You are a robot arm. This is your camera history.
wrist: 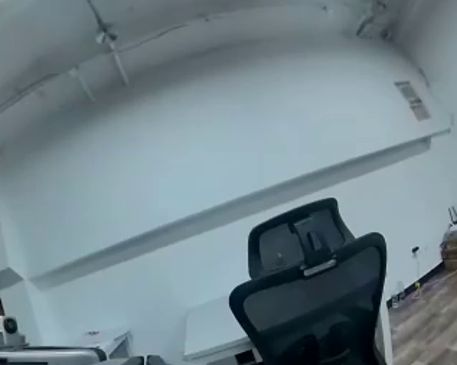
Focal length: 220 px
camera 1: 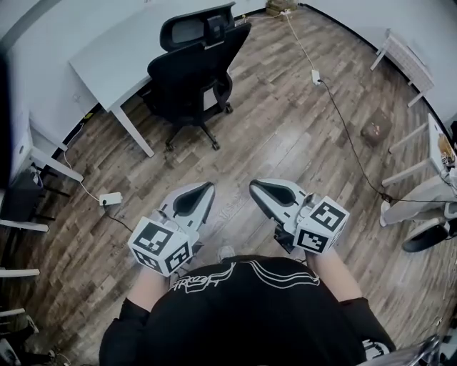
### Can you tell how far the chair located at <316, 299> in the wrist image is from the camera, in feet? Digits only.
1.9

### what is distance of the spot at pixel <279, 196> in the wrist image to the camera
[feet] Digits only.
6.5

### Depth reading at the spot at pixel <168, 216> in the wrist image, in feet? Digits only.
5.5

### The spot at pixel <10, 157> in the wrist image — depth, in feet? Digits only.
5.2

